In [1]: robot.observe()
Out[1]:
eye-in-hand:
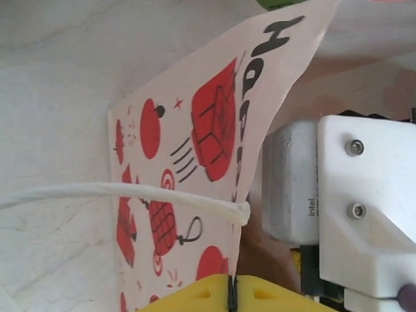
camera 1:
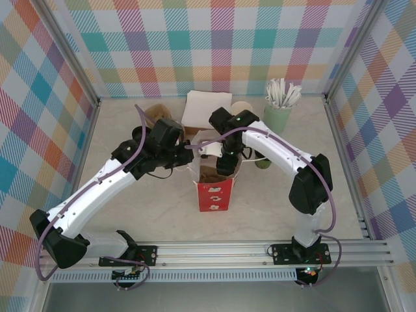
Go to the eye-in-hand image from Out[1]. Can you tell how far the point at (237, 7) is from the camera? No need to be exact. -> 40 centimetres
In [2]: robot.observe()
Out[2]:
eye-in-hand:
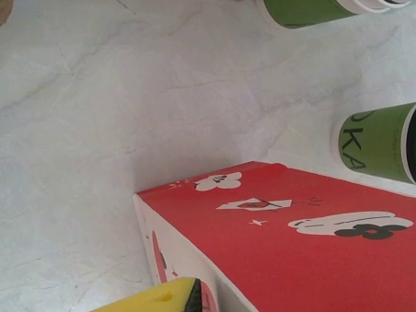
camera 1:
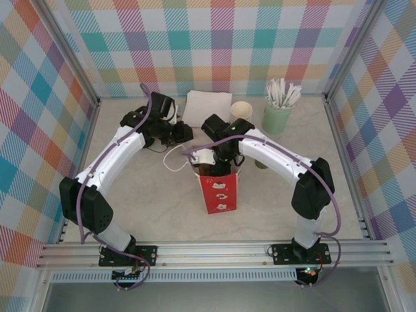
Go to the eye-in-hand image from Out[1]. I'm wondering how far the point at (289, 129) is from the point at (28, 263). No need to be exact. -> 26 centimetres
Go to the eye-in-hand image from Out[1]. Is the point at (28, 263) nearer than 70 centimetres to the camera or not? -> yes
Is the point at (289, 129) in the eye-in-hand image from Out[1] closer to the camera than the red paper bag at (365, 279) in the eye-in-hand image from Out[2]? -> no
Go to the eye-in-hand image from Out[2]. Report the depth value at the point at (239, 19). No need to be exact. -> 34 centimetres
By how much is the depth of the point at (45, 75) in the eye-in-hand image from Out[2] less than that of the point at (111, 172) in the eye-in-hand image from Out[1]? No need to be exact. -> 5 centimetres
